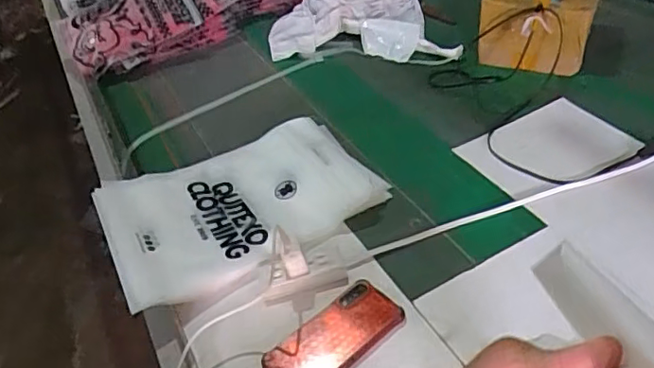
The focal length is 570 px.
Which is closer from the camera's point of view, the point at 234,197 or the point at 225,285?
the point at 225,285

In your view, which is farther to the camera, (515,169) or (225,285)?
(515,169)

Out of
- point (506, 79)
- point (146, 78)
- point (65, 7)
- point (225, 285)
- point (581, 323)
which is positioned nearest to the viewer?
point (581, 323)

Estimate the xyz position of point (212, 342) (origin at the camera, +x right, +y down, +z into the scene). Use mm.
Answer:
(-135, 189, 701)

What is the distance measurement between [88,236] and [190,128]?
1.18 m

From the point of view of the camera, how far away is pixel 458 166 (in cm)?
93.8

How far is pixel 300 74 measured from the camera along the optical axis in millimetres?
1245

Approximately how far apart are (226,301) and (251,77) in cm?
61.8

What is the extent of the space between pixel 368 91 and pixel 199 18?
429 millimetres

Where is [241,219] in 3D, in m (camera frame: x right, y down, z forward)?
(-0.125, 0.051, 0.858)

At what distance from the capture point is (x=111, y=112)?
1224 mm

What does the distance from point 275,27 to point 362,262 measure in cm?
79.7

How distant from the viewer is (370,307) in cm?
70.4

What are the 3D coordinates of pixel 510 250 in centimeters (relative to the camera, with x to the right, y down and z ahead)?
(24.6, 8.9, 74.7)

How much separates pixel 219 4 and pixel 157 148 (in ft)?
1.41

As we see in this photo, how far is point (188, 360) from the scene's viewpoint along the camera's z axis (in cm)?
70.1

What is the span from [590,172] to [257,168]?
526 millimetres

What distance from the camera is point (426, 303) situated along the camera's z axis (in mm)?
723

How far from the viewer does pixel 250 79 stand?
4.029 feet

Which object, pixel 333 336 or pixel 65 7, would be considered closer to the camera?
pixel 333 336

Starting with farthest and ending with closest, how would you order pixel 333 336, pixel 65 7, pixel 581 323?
pixel 65 7
pixel 333 336
pixel 581 323

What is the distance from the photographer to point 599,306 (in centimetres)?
28.7

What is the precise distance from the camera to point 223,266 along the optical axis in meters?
0.79
